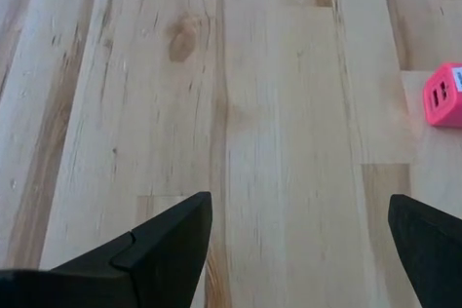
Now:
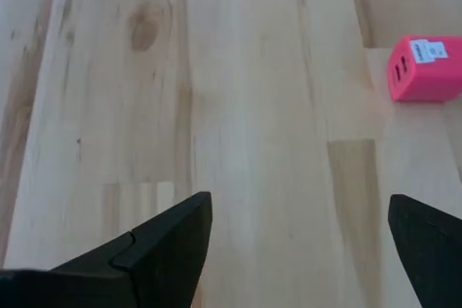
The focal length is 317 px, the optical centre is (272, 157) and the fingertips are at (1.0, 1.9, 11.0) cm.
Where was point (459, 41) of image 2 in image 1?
out of view
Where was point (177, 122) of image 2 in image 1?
[213, 136]
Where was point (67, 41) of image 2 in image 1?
[106, 49]
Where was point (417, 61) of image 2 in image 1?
[459, 89]
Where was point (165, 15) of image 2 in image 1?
[203, 26]
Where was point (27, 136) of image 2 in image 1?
[64, 143]
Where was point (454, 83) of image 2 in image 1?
out of view
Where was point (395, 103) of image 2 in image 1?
[432, 128]
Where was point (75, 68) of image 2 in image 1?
[113, 76]
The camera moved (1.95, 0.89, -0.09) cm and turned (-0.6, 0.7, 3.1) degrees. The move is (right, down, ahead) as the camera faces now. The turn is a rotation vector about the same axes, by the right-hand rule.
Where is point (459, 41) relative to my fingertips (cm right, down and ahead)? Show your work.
Same point in image 1: out of view, so can't triangulate
Estimated depth: about 19.1 cm
Right of the camera: about 11.4 cm
Down from the camera: about -7.1 cm
From the fingertips = (right, down, depth) - fingertips = (11.4, -7.1, 19.1) - (1.0, 1.9, 11.0) = (10.4, -9.0, 8.1) cm
Between the fingers? no
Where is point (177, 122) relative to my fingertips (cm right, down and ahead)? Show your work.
Same point in image 1: (213, 136)
Lens distortion: small
With the camera's turn undone = (213, 136) rotated by (0.6, -0.7, -3.1) degrees = (208, 136)
Disparity in x = 208 - 177 = 31 px
Pixels from centre = 208 - 272 = -64 px
Depth = (focal length * move right - pixels from centre * move ahead) / disparity = (317 * 1.95 - (-64) * (-0.09)) / 31 = (618.15 - 5.76) / 31 = 612.39 / 31 = 19.8 cm
Right of the camera = (x - centre x) * depth / focal length = (177 - 272) * 19.8 / 317 = -5.9 cm
Down from the camera = (y - centre y) * depth / focal length = (122 - 157) * 19.8 / 317 = -2.2 cm
From the fingertips = (right, down, depth) - fingertips = (-5.9, -2.2, 19.8) - (1.0, 1.9, 11.0) = (-6.9, -4.1, 8.8) cm
Between the fingers? no
